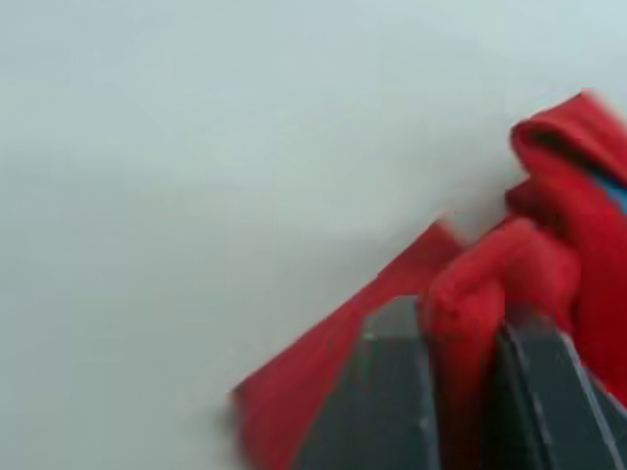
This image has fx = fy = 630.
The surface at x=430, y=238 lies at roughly 6.2 inches from the camera.
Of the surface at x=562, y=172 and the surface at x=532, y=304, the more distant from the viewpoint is the surface at x=562, y=172.
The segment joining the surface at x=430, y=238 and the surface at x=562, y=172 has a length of 1.5 inches.
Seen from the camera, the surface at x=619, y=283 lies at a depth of 4.5 inches.
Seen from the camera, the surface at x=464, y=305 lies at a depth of 3.0 inches.
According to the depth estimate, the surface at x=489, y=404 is 2.8 inches from the camera.
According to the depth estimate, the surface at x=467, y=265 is 3.3 inches from the camera.
